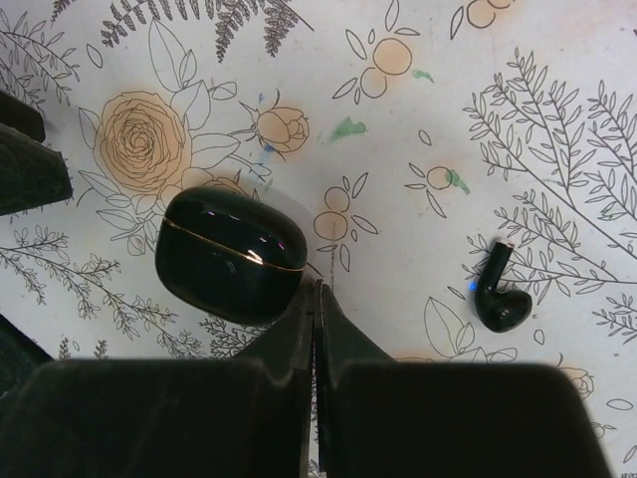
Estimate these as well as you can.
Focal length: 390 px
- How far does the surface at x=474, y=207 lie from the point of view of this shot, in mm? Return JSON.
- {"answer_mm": 135}
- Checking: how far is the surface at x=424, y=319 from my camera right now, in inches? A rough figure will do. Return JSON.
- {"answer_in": 6}
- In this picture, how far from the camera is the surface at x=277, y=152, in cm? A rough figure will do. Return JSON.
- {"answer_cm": 14}
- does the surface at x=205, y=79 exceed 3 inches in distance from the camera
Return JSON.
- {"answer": true}
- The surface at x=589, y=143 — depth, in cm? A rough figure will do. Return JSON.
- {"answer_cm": 12}
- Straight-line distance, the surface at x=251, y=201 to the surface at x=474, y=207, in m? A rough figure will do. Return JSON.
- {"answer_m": 0.08}
